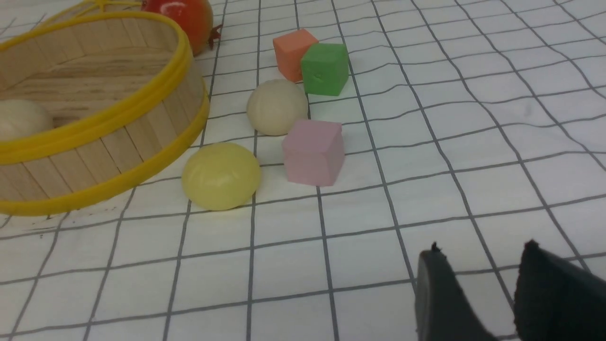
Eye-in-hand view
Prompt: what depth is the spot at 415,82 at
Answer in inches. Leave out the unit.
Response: 15.7

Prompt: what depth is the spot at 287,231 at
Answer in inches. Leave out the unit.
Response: 11.2

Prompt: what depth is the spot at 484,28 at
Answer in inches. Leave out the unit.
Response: 18.0

